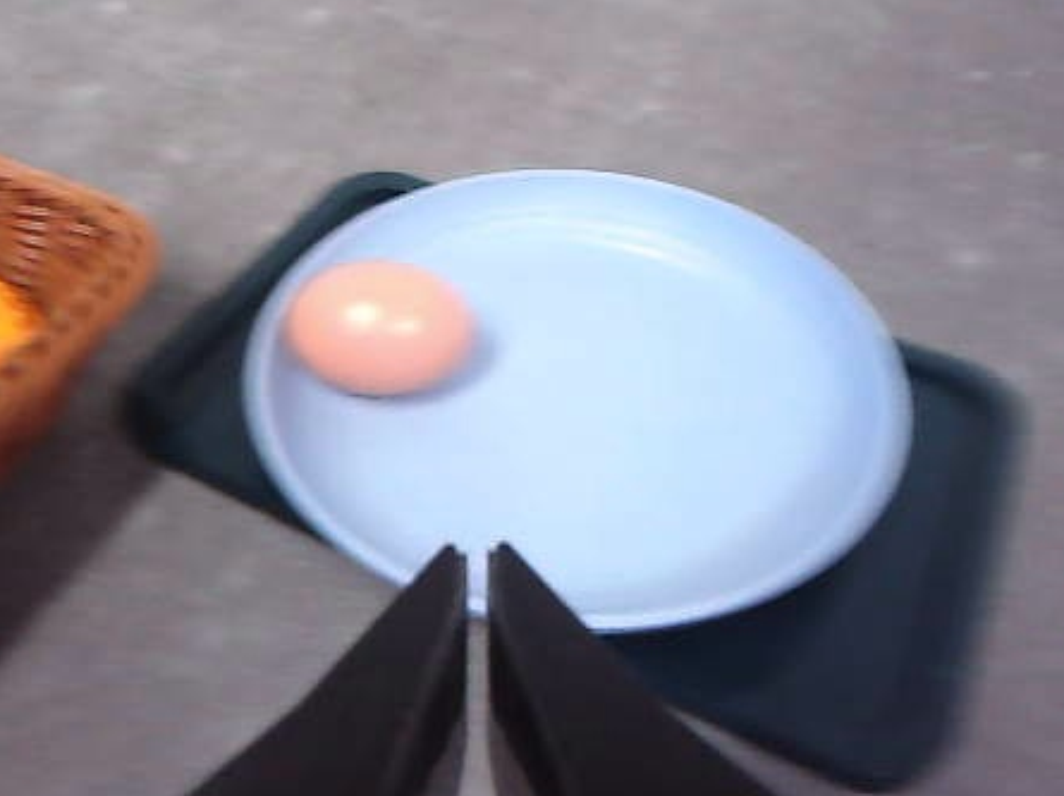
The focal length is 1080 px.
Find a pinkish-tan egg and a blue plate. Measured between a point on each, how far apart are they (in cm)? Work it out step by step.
Pinkish-tan egg: at (381, 326), depth ≈ 33.1 cm
Blue plate: at (673, 417), depth ≈ 35.2 cm
Offset across the image ≈ 9.8 cm
Depth offset = 35.2 - 33.1 = 2.1 cm
Total distance = √(offset across the image² + depth offset²) = √(9.8² + 2.1²) = 10.0 cm
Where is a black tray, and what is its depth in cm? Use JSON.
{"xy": [842, 672], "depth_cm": 29.4}
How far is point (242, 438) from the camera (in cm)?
34.5
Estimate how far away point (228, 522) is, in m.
0.33
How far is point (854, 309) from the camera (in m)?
0.35
